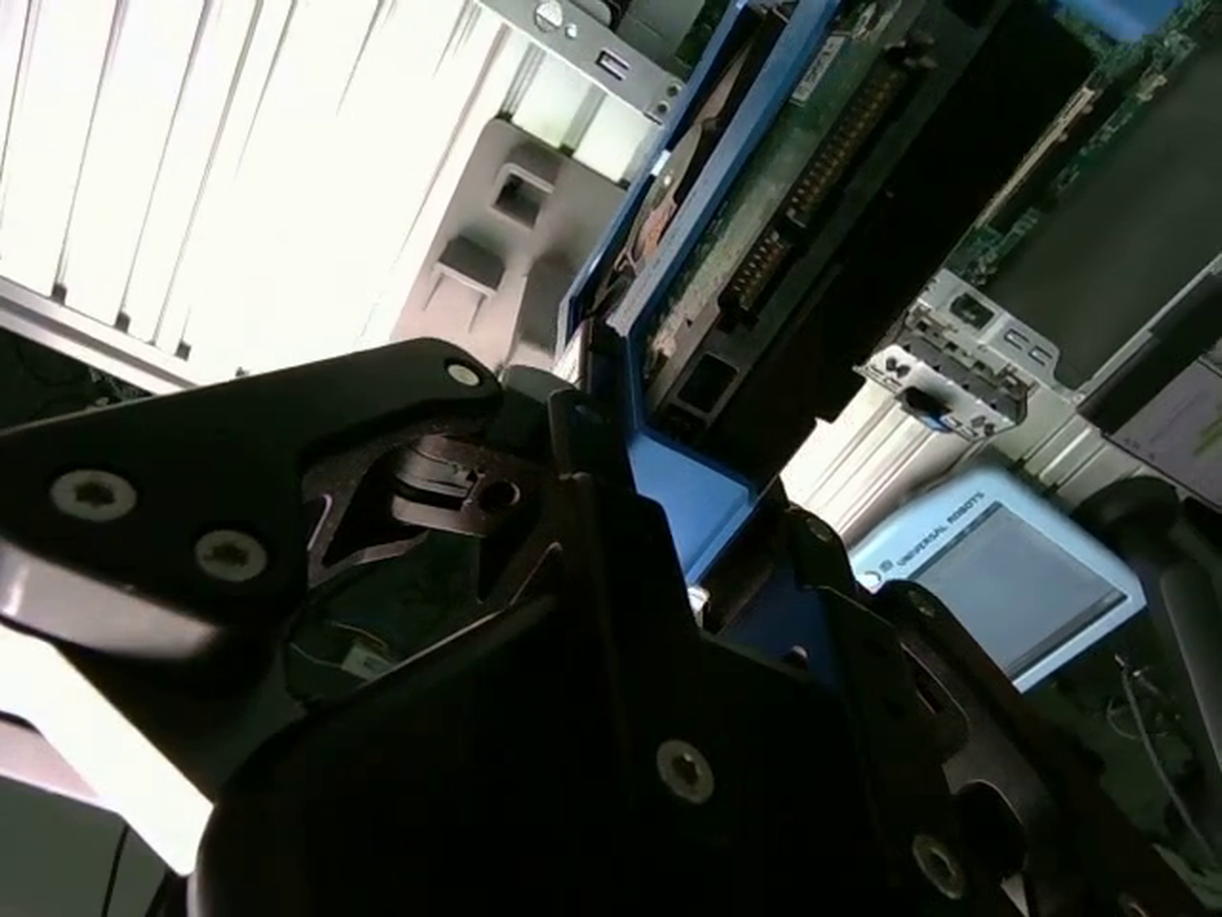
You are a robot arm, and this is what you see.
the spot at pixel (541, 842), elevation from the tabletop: 0.43 metres
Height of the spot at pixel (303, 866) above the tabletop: 0.44 metres
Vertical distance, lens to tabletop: 0.47 metres
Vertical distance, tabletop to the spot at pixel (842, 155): 0.35 metres
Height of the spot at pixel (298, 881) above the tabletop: 0.44 metres
